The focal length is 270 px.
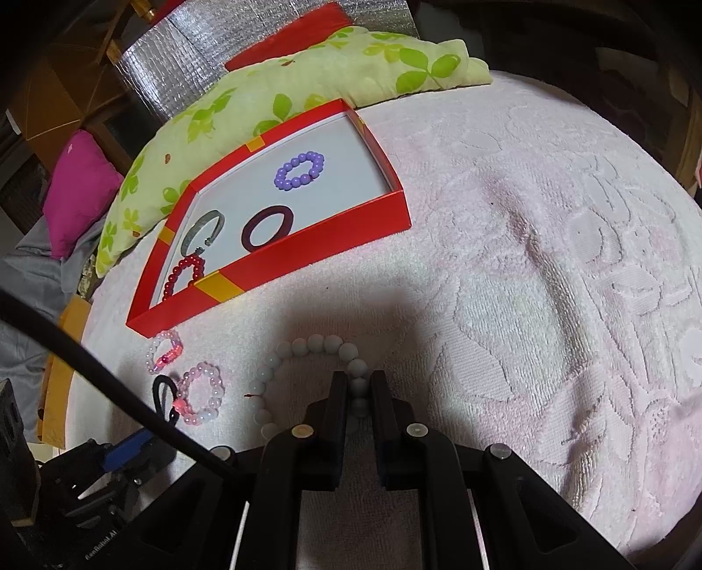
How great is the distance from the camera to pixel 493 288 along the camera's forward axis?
0.126 metres

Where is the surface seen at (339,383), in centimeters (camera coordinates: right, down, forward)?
(-0.7, 3.0, 10.6)

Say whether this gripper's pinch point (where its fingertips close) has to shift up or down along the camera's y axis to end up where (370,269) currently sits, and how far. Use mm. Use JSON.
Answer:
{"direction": "up", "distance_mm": 59}

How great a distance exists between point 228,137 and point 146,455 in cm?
40.8

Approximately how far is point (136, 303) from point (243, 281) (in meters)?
0.148

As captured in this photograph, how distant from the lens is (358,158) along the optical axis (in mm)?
220

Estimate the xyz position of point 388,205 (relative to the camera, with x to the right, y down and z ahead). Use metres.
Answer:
(0.019, -0.059, 0.145)

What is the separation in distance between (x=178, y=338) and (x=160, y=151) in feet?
1.288

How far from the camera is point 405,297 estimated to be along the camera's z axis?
0.141 m

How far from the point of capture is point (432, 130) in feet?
0.737

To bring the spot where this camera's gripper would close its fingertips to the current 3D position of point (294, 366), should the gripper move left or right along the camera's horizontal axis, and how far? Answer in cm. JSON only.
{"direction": "left", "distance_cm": 3.5}

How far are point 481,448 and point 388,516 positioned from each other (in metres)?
0.050

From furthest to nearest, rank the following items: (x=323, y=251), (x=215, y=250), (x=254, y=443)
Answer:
(x=215, y=250) → (x=323, y=251) → (x=254, y=443)

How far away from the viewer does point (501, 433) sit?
3.65 inches

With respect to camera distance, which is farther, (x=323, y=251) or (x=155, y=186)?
(x=155, y=186)

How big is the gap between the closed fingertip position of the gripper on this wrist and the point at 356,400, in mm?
12

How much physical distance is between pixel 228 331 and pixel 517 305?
0.178 meters

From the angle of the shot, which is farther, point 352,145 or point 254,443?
point 352,145

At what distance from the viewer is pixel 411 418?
0.085 metres

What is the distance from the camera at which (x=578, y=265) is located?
4.42 inches

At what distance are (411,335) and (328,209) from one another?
0.119 m

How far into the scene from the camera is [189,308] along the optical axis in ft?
0.607

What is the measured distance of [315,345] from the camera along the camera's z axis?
0.143 metres

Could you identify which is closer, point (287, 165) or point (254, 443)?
point (254, 443)

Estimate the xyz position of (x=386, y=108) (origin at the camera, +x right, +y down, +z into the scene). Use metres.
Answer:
(0.041, -0.269, 0.288)

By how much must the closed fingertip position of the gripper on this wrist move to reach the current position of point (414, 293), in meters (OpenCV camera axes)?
(0.030, -0.045, 0.011)

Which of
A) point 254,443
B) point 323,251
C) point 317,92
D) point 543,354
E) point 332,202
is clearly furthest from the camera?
point 317,92
